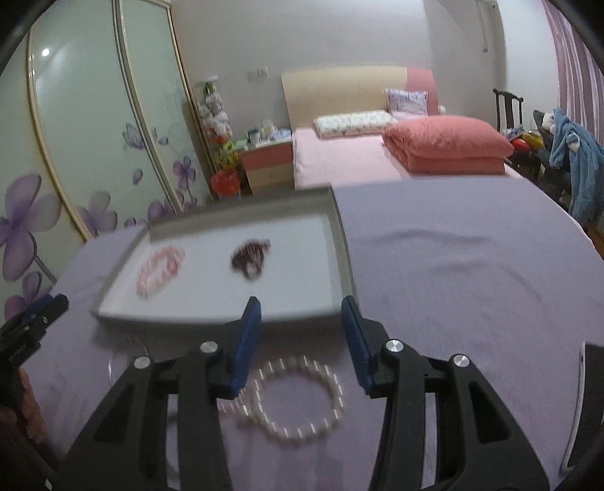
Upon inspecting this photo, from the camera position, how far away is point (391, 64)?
1.506 m

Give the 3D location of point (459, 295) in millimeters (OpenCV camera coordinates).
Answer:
(149, 46, 178)

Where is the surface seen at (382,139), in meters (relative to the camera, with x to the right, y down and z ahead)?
(0.532, -0.696, 1.335)

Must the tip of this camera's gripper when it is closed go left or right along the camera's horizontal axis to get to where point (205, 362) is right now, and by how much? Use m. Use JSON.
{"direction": "left", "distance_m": 0.033}

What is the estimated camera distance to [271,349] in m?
0.178

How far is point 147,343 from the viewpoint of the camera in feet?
0.632

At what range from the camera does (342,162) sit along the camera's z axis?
1.199 meters

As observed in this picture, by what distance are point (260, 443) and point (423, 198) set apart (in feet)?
1.169

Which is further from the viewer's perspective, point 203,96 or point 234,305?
point 203,96

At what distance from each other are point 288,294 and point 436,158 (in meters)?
1.061

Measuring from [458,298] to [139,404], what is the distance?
0.234 m

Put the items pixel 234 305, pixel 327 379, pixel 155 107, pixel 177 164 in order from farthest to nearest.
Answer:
1. pixel 177 164
2. pixel 155 107
3. pixel 234 305
4. pixel 327 379

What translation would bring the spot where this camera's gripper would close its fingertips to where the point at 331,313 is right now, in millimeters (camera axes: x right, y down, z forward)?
(20, 11, 29)

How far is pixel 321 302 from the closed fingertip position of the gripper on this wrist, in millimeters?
79

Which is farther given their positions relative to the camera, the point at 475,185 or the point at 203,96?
the point at 203,96

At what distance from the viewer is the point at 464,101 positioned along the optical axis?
161.4 cm

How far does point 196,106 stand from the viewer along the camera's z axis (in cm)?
167.8

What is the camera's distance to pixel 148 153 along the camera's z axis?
1.187 m

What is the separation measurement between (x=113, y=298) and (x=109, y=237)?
289 millimetres

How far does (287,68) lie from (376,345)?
2190 mm

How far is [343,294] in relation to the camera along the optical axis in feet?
0.681

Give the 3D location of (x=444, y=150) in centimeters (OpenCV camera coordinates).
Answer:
(67.0, -45.2, 87.2)

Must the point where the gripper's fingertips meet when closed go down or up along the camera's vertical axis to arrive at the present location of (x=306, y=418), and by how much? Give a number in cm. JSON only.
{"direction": "down", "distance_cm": 8.3}

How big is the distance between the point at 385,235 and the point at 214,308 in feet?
0.678

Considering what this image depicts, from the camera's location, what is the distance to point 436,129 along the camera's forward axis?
35.07 inches

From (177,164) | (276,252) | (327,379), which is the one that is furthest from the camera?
(177,164)

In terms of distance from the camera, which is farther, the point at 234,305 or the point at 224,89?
the point at 224,89
